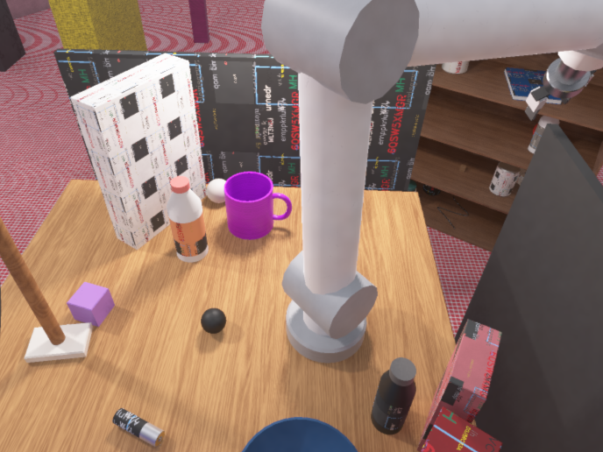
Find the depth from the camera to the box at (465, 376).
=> 500 mm.
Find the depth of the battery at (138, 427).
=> 606 mm.
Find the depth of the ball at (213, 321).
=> 710 mm.
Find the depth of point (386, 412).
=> 595 mm.
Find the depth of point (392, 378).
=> 560 mm.
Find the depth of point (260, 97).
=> 994 mm.
